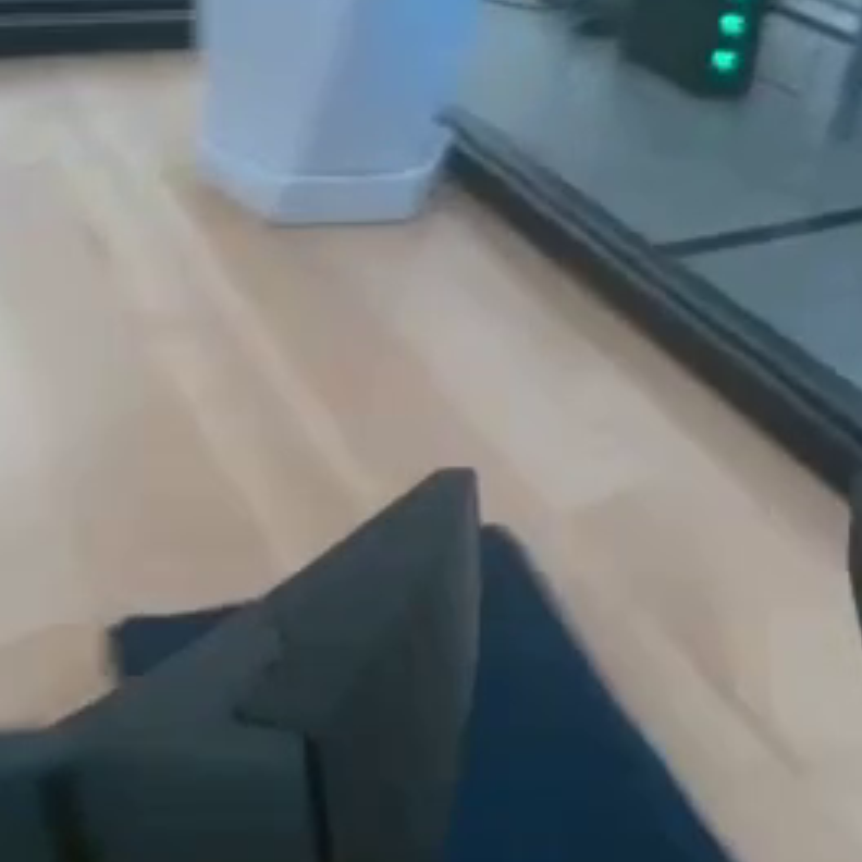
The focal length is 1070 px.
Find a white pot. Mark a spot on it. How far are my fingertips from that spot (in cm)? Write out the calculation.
Where the fingertips would meet: at (660, 553), depth ≈ 10.9 cm
White pot: at (334, 1), depth ≈ 45.7 cm
Forward = object depth − fingertip depth = 45.7 − 10.9 = 34.8 cm
Right of the fingertips ≈ -10.6 cm
Down from the fingertips ≈ -17.8 cm
Total distance = √(forward² + right² + down²) = √(34.8² + (-10.6)² + (-17.8)²) = 40.5 cm
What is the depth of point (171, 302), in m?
0.443
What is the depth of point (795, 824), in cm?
27.0
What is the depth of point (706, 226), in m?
2.533
